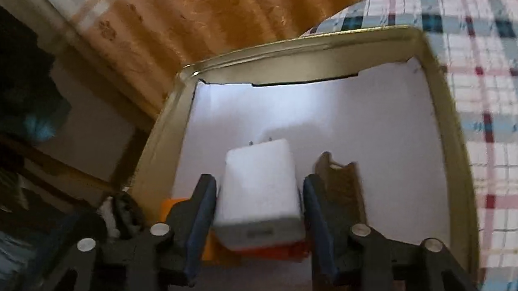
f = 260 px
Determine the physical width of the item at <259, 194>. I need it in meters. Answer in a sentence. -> A grasp on the item at <259, 194> requires a jaw opening of about 0.035 meters.
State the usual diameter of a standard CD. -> About 12 centimetres
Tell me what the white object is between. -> The white object is between the two black gripper fingers.
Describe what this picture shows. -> A black gripper holds a white block-like object over an open, gold-rimmed box with a pale lining and a few orange, red and brown items, beside a plaid cloth.
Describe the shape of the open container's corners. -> Rounded
